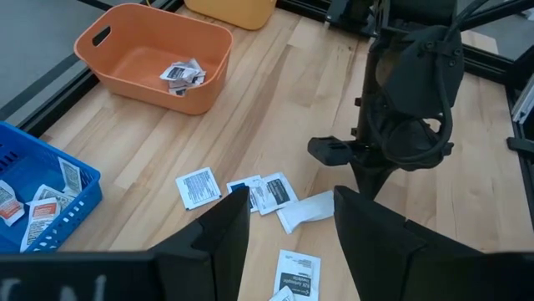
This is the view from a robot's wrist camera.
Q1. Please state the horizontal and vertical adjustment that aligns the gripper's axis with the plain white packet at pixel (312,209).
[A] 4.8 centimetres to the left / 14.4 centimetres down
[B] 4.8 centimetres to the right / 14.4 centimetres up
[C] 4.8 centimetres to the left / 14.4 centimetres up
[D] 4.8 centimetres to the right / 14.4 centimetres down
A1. D

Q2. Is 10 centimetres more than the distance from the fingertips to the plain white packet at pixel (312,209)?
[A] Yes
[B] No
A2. B

